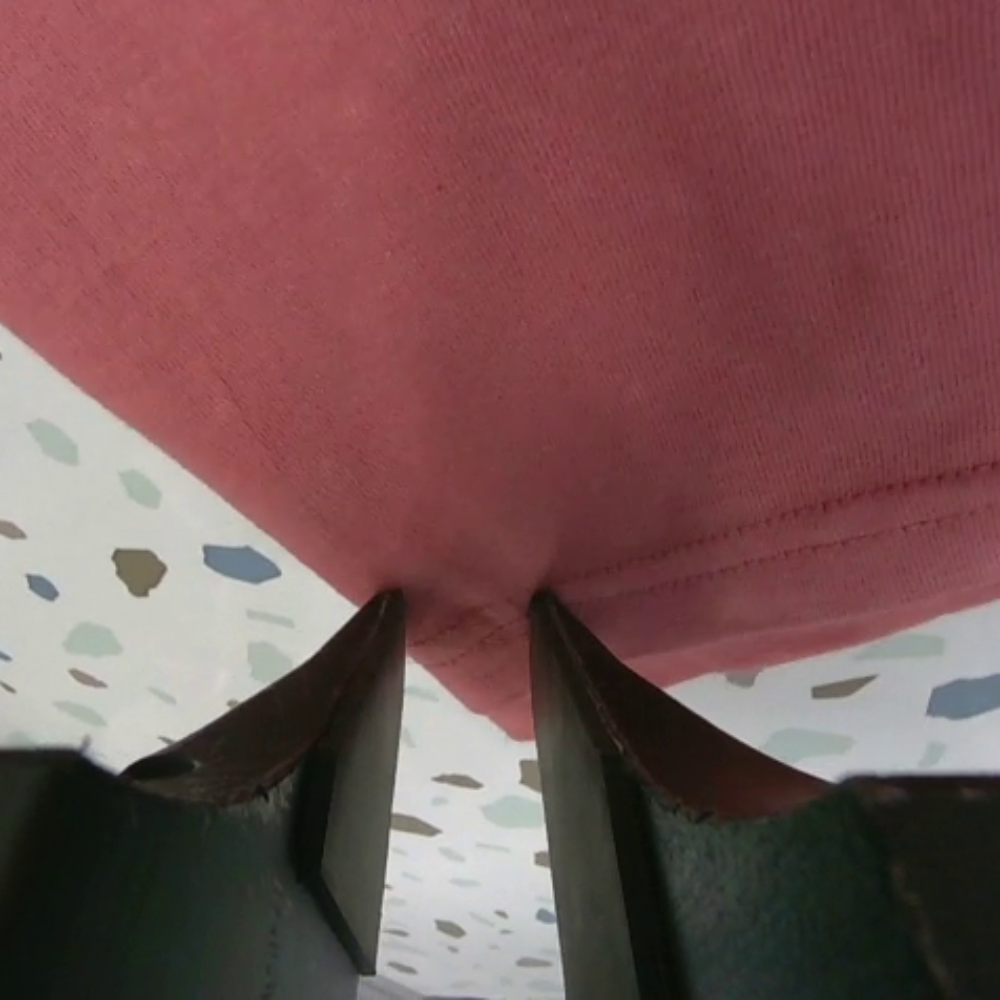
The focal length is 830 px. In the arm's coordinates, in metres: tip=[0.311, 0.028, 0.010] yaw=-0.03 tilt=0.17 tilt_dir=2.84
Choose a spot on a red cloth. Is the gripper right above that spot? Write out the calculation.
Red cloth: pixel (700, 311)
Spot straight below the gripper: (467, 596)
Error right in the image ≈ 0.029 m
Error up in the image ≈ 0.064 m
Image right, in the arm's axes = (cos(yaw), sin(yaw)) = (cos(-0.03), sin(-0.03)) = (1.000, -0.030)
Image up, in the arm's axes = (-sin(yaw), cos(yaw)) = (0.030, 1.000)
Move = error right × image right + error up × image up = 0.029 × (1.000, -0.030) + 0.064 × (0.030, 1.000) = (0.031, 0.063) m
Target = tip + move = (0.311, 0.028) + (0.031, 0.063) = (0.342, 0.091) m
Distance to move = √(0.031² + 0.063²) = 0.070 m
Lined up (within 0.02 m)? 0.070 ≥ 0.02, so no
